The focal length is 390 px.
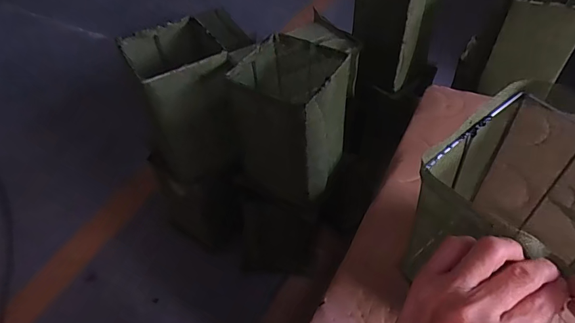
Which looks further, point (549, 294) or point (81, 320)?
point (81, 320)

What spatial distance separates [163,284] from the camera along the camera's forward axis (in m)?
0.894

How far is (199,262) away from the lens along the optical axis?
909mm

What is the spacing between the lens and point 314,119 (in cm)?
56.7

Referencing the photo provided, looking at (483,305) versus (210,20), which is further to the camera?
(210,20)

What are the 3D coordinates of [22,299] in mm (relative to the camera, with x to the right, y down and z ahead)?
(-605, 315, 900)

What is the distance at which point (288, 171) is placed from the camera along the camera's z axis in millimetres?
680

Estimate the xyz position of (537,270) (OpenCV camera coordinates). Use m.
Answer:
(0.158, 0.069, 0.250)

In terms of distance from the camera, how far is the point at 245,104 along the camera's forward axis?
619mm

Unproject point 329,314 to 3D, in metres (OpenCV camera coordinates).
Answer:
(0.054, 0.197, 0.508)

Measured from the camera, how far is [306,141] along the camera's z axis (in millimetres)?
587

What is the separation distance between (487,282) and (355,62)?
2.146 feet

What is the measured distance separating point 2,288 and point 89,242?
0.687 feet

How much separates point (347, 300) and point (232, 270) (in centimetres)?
44.4

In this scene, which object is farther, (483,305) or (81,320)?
(81,320)

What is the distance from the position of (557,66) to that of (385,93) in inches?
12.92

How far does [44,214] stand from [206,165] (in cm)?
52.0

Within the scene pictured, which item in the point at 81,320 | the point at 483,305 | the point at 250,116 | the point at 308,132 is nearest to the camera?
the point at 483,305

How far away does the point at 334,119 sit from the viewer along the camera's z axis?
64.1 cm

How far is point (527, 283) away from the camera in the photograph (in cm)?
24.3

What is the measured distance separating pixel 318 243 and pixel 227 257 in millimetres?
211

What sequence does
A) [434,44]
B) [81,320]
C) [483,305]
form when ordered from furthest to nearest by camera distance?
1. [434,44]
2. [81,320]
3. [483,305]

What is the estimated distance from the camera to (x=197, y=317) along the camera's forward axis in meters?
0.875
